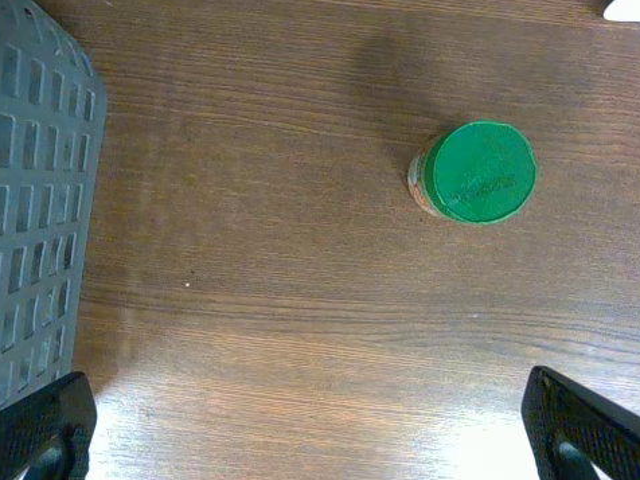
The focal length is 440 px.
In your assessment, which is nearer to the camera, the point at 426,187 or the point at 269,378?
the point at 426,187

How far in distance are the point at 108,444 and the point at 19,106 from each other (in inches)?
11.84

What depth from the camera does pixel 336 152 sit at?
0.360 metres

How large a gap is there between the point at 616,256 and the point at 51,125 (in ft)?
1.438

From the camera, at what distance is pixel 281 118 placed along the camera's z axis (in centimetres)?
35.8

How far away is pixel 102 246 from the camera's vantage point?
36.9 centimetres

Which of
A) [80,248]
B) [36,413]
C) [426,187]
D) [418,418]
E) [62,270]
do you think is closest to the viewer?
[36,413]

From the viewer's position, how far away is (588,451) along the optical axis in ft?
0.248

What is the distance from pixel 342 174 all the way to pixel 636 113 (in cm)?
24.4

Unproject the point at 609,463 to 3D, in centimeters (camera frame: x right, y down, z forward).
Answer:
(4.6, 3.6, 7.0)

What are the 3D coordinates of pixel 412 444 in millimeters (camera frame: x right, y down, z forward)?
(81, 180, 385)

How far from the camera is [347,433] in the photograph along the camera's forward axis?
1.260 feet

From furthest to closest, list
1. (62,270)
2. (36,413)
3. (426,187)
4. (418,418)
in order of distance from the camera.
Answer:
(418,418) > (62,270) > (426,187) > (36,413)

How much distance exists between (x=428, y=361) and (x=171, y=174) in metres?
0.270

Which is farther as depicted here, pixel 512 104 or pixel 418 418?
pixel 418 418

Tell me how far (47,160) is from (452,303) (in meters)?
0.321

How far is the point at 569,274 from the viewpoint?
1.210 feet

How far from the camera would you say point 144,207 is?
14.39 inches

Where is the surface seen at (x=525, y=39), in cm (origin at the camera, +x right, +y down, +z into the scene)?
(16.4, -16.1, 35.0)

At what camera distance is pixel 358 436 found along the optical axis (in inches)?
15.13

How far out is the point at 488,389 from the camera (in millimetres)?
379

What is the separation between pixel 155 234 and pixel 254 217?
8.6cm

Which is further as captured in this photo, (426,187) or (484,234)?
(484,234)
